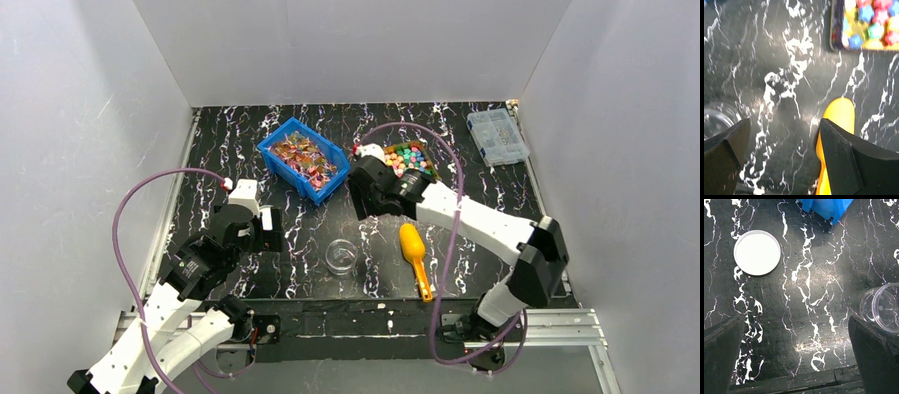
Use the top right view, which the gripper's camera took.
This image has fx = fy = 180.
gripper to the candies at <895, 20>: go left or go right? Right.
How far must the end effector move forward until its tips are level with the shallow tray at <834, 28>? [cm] I'd say 16.0 centimeters.
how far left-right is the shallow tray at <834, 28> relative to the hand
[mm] From here, 73 millimeters right.
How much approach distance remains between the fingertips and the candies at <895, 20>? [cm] 17.4 centimeters from the fingertips.
